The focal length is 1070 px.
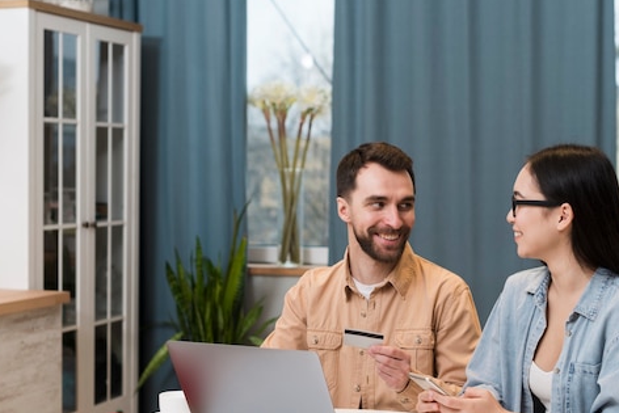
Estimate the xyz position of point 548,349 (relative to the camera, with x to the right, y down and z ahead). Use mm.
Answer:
(525, 314, 2360)

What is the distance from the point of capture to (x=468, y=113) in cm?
428

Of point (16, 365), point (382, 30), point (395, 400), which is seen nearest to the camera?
point (395, 400)

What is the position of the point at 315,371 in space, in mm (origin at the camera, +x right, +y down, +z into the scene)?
(11, 317, 2054)

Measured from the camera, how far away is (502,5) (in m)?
4.25

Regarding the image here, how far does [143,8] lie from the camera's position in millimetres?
4779

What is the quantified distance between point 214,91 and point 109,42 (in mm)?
522

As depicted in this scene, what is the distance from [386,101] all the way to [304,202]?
23.7 inches

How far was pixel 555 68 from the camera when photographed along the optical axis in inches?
165

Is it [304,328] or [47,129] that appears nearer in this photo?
[304,328]

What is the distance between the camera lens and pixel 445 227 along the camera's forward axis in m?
4.30

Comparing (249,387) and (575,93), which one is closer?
(249,387)

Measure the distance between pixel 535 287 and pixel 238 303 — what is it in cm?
231

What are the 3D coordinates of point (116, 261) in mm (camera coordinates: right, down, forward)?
(-807, 230, 4457)

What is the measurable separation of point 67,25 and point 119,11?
751 mm

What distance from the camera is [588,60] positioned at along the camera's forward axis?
4.15 metres

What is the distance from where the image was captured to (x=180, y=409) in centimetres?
244

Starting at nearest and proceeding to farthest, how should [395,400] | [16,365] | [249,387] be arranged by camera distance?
[249,387], [395,400], [16,365]

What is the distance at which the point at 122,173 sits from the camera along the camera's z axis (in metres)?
4.46

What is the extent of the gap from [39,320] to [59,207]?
486 millimetres

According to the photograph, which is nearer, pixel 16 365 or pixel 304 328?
pixel 304 328

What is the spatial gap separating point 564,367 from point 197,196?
269cm

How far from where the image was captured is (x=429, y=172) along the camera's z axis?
14.2 feet
